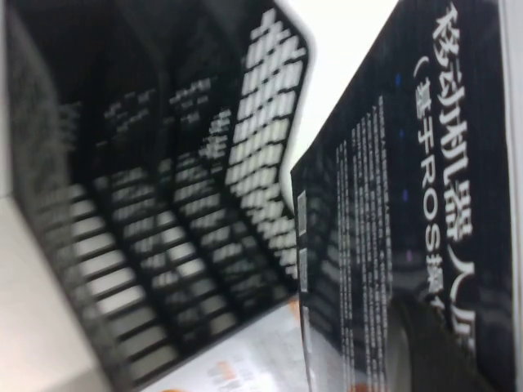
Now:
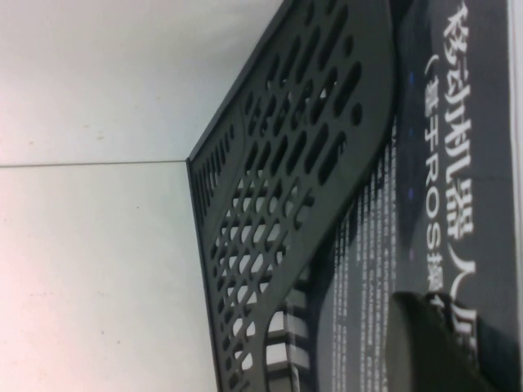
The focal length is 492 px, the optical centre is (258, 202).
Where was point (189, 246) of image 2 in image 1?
[32, 258]
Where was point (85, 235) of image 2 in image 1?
out of view
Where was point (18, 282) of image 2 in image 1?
out of view
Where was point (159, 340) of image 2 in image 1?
[28, 327]
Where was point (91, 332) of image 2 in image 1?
out of view
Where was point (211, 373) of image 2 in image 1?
[76, 337]
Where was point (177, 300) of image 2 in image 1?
[34, 297]
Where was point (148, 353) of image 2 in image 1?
[21, 338]
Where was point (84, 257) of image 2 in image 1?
out of view
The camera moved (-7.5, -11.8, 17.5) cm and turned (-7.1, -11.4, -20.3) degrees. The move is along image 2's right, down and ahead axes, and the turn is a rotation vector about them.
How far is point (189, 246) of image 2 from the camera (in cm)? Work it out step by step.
Match in image 1: (32, 258)
Lens distortion: small
Corrected for the turn = (32, 258) rotated by (7.1, 11.4, 20.3) degrees = (145, 136)
Disparity in y = 136 - 246 = -110 px
Pixels from centre = 136 - 202 = -66 px
Depth = (focal length · move down - pixels from centre · move ahead) / disparity = (492 · (-11.8) - (-66) · 17.5) / (-110) = (-5805.6 - (-1155)) / (-110) = -4650.6 / (-110) = 42.3 cm
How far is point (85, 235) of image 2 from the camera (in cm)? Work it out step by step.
Match in image 1: out of view, so can't triangulate
Estimated depth ≈ 40.2 cm
